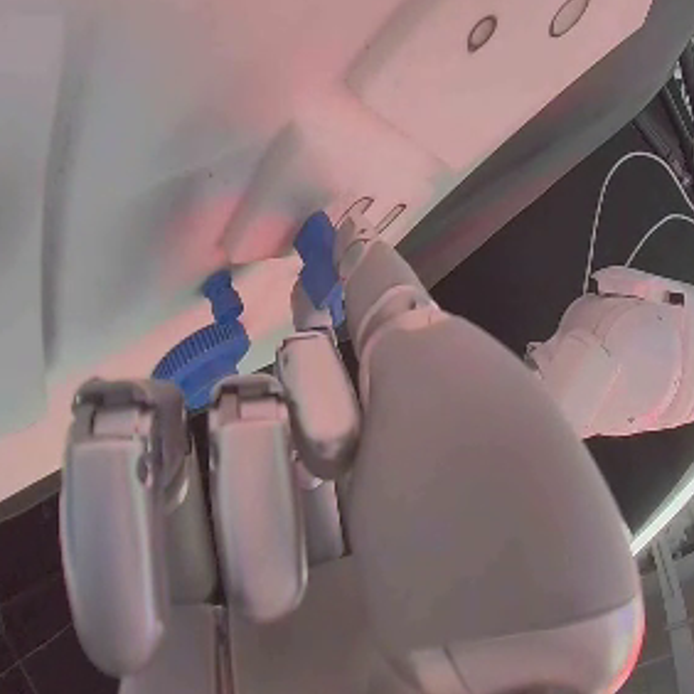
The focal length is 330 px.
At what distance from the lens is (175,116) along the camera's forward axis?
0.07 meters

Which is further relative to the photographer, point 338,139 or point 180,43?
point 338,139

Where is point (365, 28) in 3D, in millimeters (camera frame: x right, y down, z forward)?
(3, -71, 77)

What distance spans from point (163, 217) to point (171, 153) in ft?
0.07

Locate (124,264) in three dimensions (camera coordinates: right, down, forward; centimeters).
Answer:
(-7.3, -2.1, 9.5)

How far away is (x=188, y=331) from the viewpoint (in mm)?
163

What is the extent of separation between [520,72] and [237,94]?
125 millimetres

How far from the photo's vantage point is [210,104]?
2.84 inches

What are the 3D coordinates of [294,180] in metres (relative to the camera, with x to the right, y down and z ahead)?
(-0.019, -0.046, 0.110)

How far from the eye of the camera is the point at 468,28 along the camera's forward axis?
8.2 cm

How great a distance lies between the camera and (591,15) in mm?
97

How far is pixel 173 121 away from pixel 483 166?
22.3 cm

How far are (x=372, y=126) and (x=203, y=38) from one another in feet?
0.24

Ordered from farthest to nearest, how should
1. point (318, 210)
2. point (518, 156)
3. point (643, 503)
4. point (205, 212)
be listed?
point (643, 503) → point (518, 156) → point (318, 210) → point (205, 212)

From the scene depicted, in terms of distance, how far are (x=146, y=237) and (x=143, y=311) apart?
3.8 centimetres

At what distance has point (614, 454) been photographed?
885 mm

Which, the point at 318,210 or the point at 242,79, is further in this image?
the point at 318,210

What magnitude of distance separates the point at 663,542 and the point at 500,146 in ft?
10.63

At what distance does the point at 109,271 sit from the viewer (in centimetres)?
9.2

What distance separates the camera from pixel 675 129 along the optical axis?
400mm

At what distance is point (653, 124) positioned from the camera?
40.0 centimetres

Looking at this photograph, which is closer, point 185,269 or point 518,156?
point 185,269

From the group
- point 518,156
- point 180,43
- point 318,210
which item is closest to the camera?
point 180,43
